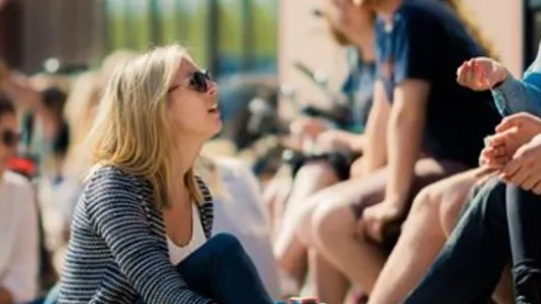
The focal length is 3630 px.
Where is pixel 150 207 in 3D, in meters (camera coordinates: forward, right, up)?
(9.48, -0.31, -0.15)

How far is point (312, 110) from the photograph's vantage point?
600 inches

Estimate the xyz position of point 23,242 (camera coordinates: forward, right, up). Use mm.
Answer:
(14564, -990, -363)

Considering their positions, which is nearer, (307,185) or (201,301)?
(201,301)

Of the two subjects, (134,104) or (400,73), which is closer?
(134,104)

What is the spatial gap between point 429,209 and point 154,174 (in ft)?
5.02

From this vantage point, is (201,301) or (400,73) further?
(400,73)

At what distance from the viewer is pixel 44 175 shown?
20611 millimetres

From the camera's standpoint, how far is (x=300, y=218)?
13384 millimetres

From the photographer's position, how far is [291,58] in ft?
68.1

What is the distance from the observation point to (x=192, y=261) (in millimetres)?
9196

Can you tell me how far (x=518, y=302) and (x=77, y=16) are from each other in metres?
23.1

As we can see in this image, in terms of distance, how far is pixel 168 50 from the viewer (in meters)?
9.69

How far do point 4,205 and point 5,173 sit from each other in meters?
0.20

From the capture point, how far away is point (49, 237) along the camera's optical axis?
63.2 ft

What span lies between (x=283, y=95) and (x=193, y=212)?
896 centimetres

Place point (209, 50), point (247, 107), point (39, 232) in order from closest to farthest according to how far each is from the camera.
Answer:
point (39, 232), point (247, 107), point (209, 50)

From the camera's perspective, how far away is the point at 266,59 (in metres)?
22.2

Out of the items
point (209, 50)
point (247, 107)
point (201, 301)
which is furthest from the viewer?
point (209, 50)

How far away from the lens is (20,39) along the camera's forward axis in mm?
38315

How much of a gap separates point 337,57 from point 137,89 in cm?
901

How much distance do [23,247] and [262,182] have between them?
11.2 feet

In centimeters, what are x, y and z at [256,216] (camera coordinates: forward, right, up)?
(1352, -5, -24)
